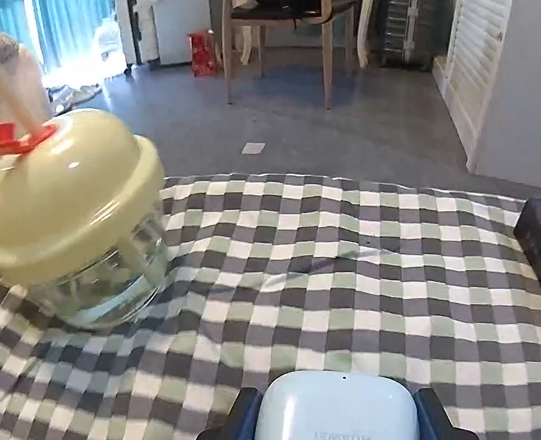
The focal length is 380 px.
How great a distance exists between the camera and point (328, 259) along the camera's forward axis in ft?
0.544

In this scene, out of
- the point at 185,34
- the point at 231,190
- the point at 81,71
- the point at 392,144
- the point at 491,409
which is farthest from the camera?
the point at 81,71

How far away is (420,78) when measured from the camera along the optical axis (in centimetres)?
190.9

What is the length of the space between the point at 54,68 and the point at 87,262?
375.6cm

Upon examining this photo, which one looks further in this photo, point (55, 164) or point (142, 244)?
point (142, 244)

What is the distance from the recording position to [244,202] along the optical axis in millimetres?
198

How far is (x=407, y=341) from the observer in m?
0.130

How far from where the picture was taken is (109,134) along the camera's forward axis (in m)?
0.135

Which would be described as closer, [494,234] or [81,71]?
[494,234]

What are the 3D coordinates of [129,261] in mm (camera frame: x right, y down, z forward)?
(-57, 14, 144)

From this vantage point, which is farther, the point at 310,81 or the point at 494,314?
the point at 310,81

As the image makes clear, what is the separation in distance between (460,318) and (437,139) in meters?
1.370

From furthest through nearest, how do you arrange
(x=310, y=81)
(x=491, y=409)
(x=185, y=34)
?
(x=185, y=34)
(x=310, y=81)
(x=491, y=409)

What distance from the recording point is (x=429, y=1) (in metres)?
1.723

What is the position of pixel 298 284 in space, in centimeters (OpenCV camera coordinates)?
(1.2, 2.7, 15.7)

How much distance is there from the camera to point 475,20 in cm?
111.3

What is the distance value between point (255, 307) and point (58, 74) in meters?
3.584

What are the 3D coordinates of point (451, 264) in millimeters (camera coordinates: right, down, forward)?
(82, 18, 157)

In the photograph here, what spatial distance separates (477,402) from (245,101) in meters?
1.736

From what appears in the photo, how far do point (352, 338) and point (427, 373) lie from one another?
0.104ft

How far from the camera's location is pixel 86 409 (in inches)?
4.89

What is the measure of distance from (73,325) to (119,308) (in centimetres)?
2.9

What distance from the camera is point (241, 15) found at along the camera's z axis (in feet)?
4.610
